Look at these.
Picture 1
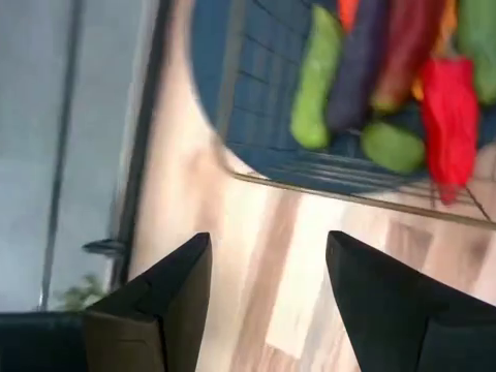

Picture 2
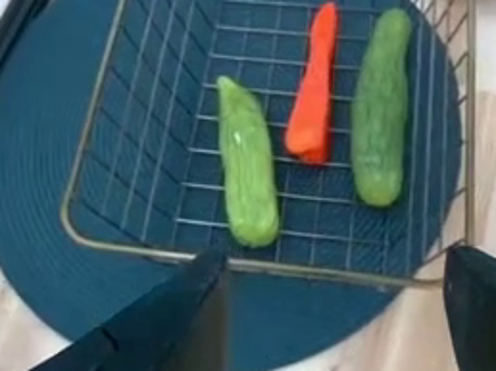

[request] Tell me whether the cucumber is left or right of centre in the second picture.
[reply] right
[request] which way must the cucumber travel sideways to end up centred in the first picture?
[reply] left
